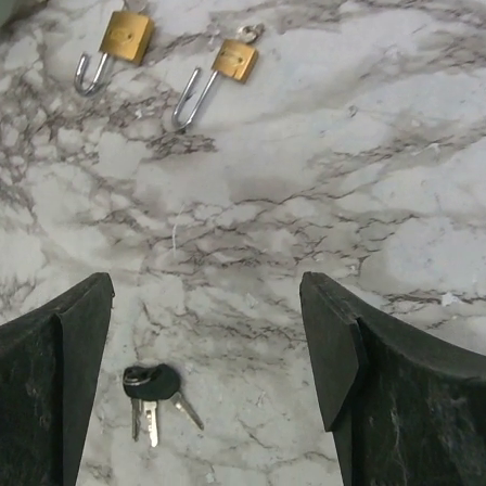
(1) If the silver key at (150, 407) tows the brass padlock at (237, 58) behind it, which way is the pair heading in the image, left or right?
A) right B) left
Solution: B)
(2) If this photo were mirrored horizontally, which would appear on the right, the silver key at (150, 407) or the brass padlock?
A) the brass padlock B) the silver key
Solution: B)
